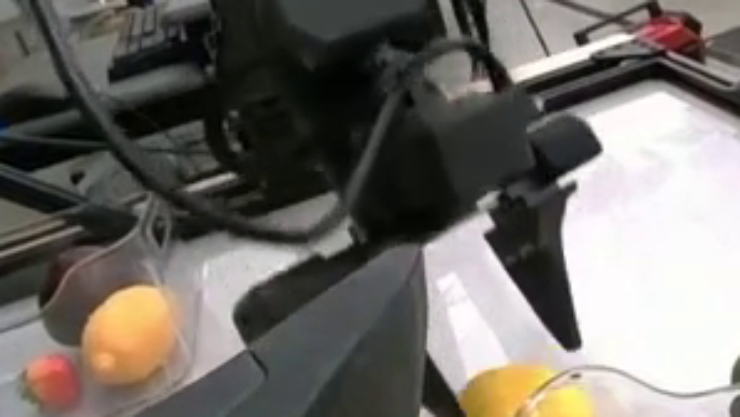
Find the depth of the surface at x=550, y=184. Reply in plain English.

Looks like 38.7 cm.

Find the depth of the surface at x=557, y=363. Reply in plain English.

Looks like 44.3 cm.

Find the depth of the surface at x=43, y=122. Reply in plain English.

Looks like 103.6 cm.

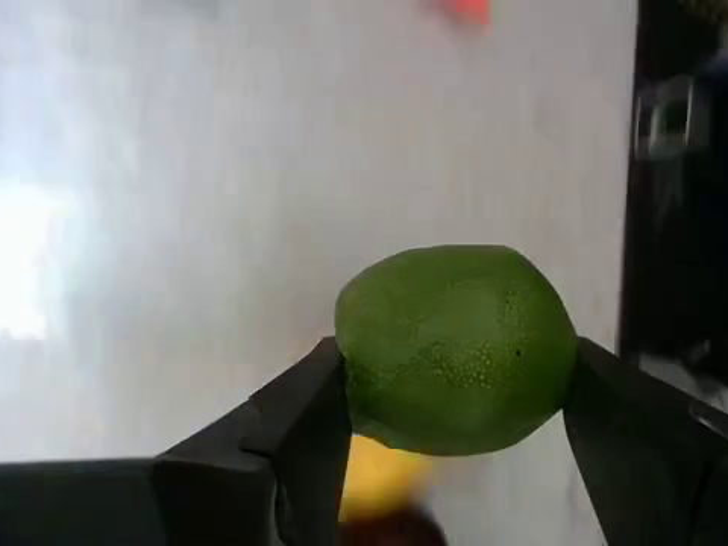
Find the depth of the surface at x=326, y=55. Reply in plain English.

Looks like 29.6 cm.

Find the depth of the surface at x=307, y=305. Reply in plain English.

Looks like 29.6 cm.

Find the depth of the surface at x=102, y=134. Reply in plain English.

Looks like 25.6 cm.

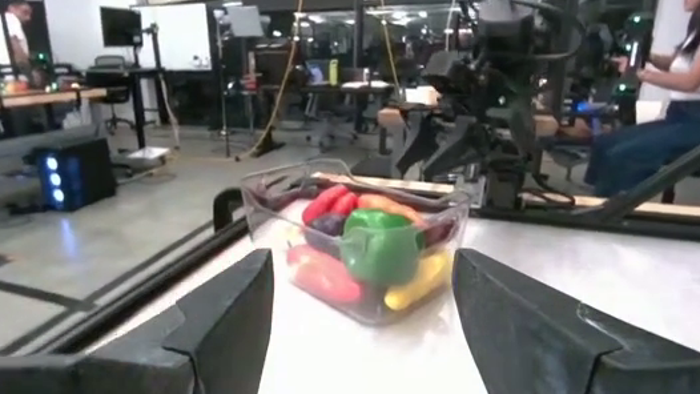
Find the depth of the surface at x=3, y=117. Reply in plain English.

Looks like 266.8 cm.

Find the depth of the surface at x=196, y=201. Reply in plain English.

Looks like 313.4 cm.

Find the depth of the surface at x=610, y=302. Reply in plain English.

Looks like 47.6 cm.

